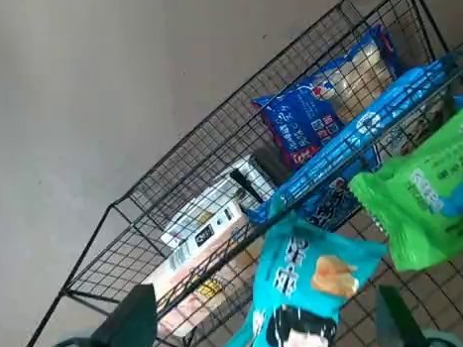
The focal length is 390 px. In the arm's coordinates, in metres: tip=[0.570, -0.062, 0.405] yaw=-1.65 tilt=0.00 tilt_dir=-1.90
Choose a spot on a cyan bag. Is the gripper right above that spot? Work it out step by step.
Cyan bag: at (289, 312)
Spot straight below the gripper: (269, 282)
Gap right in the image ≈ 0.009 m
Gap up in the image ≈ -0.012 m
Image right, in the arm's axes = (cos(yaw), sin(yaw)) = (cos(-1.65), sin(-1.65)) = (-0.079, -0.997)
Image up, in the arm's axes = (-sin(yaw), cos(yaw)) = (0.997, -0.079)
Move = gap right · image right + gap up · image up = 0.009 · (-0.079, -0.997) + (-0.012) · (0.997, -0.079) = (-0.013, -0.008) m
New position = tip + move = (0.570, -0.062) + (-0.013, -0.008) = (0.557, -0.070) m
Distance to move = √((-0.013)² + (-0.008)²) = 0.015 m
Lined up (within 0.02 m)? 0.015 < 0.02, so yes
